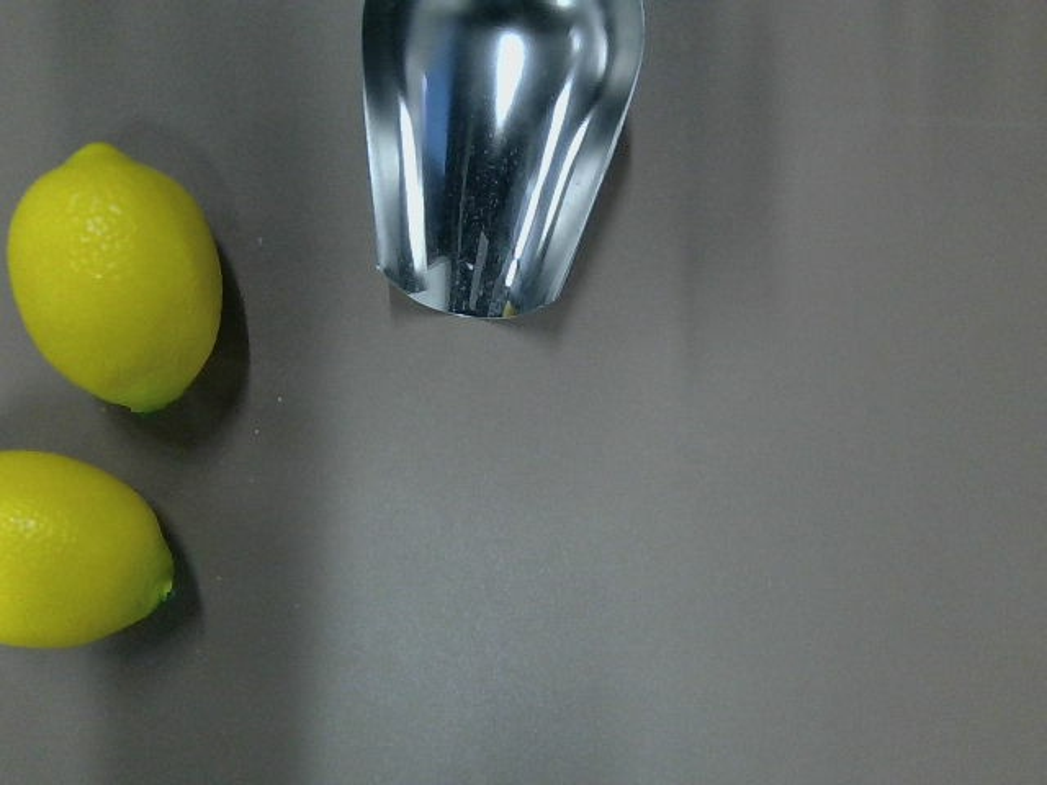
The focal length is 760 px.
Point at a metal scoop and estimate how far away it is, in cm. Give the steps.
Pixel: (491, 149)
Edges: (368, 159), (612, 159)
Span in pixels = 612 − 368 = 244 px
True span ≈ 9.0 cm
Distance = focal length × true span ÷ span in pixels = 760 × 9.0 ÷ 244 = 28.0 cm
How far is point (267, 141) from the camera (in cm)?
29.8
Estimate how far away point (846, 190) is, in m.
0.31
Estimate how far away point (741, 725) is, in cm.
33.4
